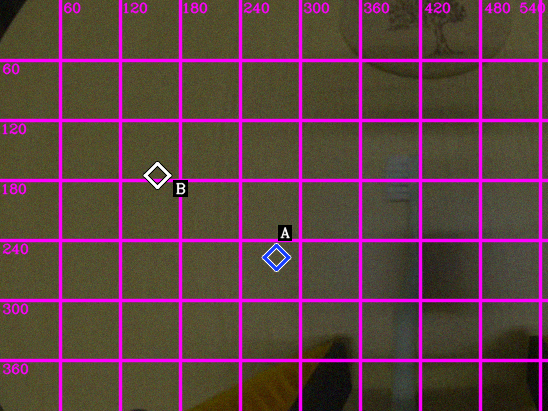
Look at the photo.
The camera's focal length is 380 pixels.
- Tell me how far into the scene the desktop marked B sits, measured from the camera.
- 20.9 cm.
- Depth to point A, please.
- 17.7 cm.
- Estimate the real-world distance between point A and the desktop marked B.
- 8.9 cm.
